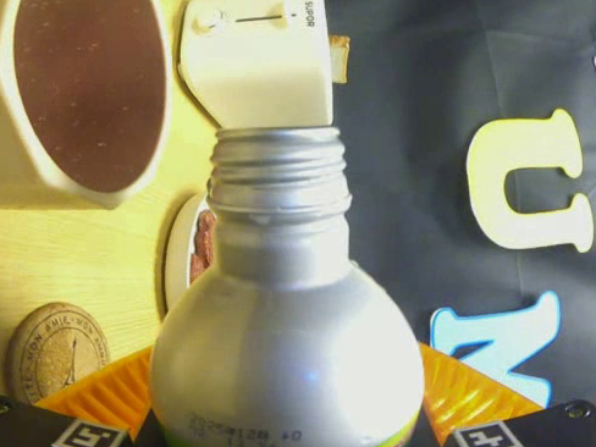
Q: Which object lies further away from the lens, the white toaster @ (260,55) or pixel (512,214)?
A: Pixel (512,214)
Q: Could you figure out which of the silver bottle @ (282,337) and the round cork coaster @ (56,351) is farther away?
A: The round cork coaster
Q: I'd like the distance from the camera to the small plate @ (187,244). No need to be exact.
A: 34 cm
Q: Which sits closer to the camera, pixel (541,332) or pixel (138,235), in this frame?
A: Pixel (138,235)
Q: Distance of pixel (176,283) from camera < 40 cm? True or false?
A: True
